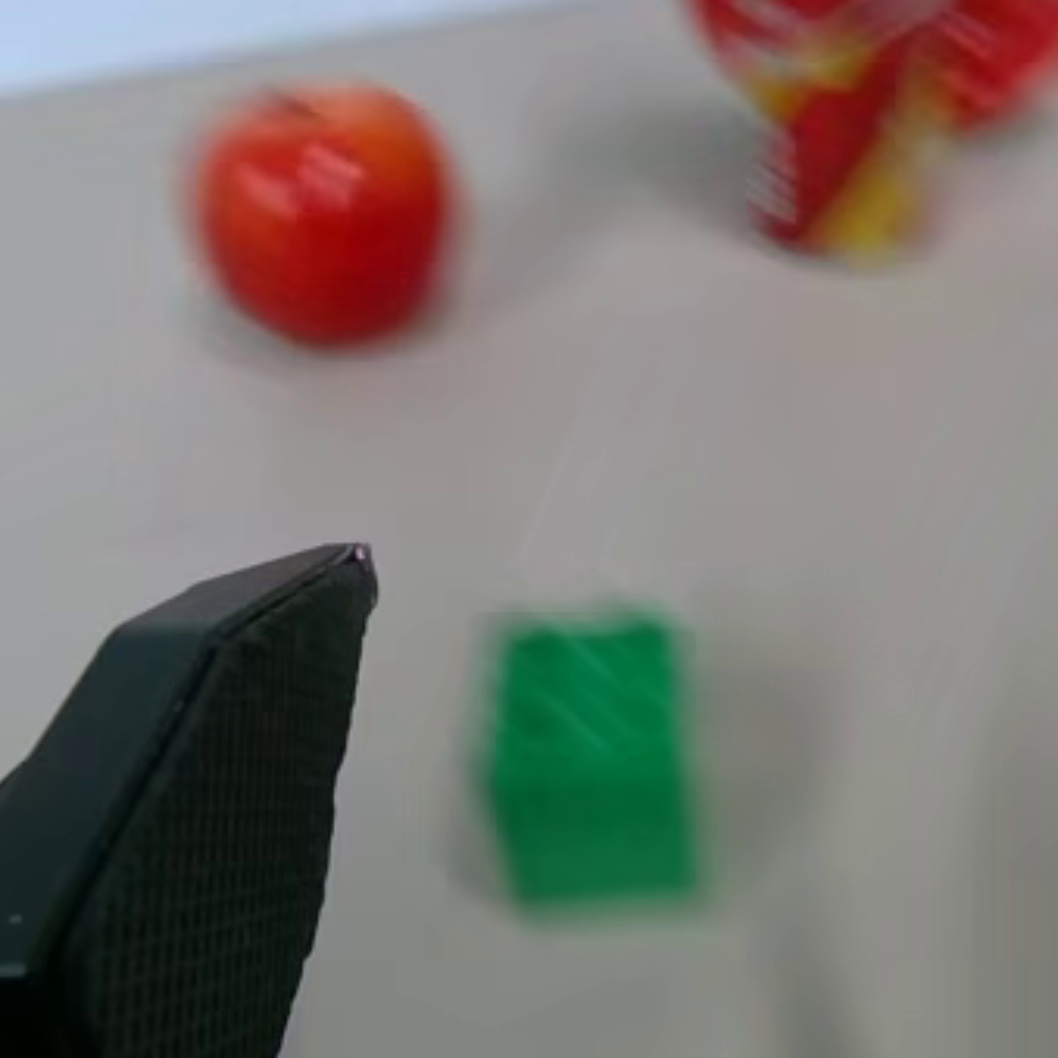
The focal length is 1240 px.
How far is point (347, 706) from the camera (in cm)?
9.7
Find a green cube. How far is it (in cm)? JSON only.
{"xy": [597, 753], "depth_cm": 18.4}
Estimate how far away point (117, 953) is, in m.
0.060
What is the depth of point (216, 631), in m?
0.076
